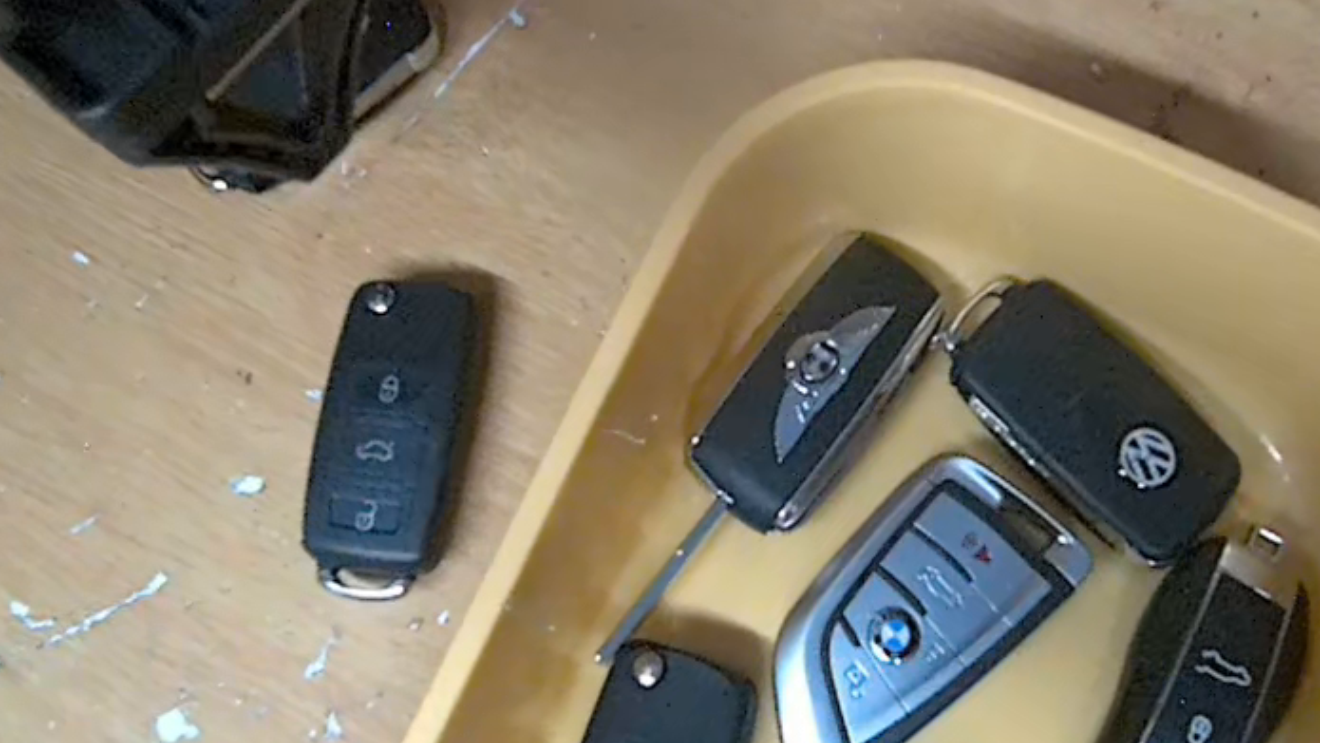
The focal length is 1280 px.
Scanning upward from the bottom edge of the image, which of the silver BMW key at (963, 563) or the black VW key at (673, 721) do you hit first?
The black VW key.
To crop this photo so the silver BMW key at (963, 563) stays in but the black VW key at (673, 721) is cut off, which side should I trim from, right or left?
Left.
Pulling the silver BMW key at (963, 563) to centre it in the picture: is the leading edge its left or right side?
Left.
